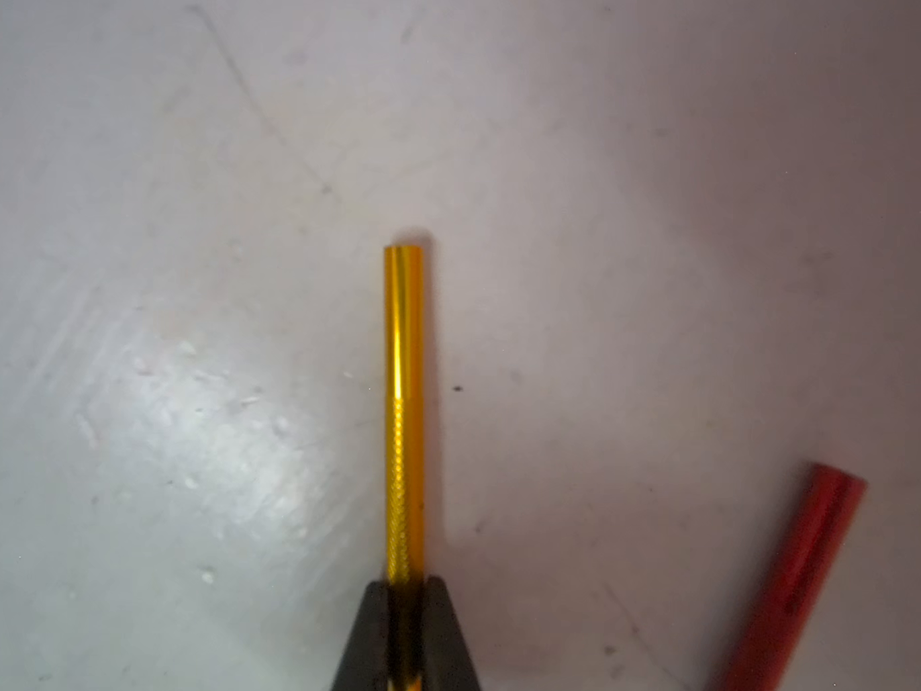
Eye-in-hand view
Direction check: does moving the yellow carving knife at pixel <406, 399> to the red knife at pixel <779, 609> mean going left or right in the image?
right
quick one: in the image, would the red knife at pixel <779, 609> go down or up to get to the yellow carving knife at pixel <406, 399>?
up
Would a 3 cm advance of the gripper leave its fingertips short of the spot where they're even with the yellow carving knife at pixel <406, 399>?
no
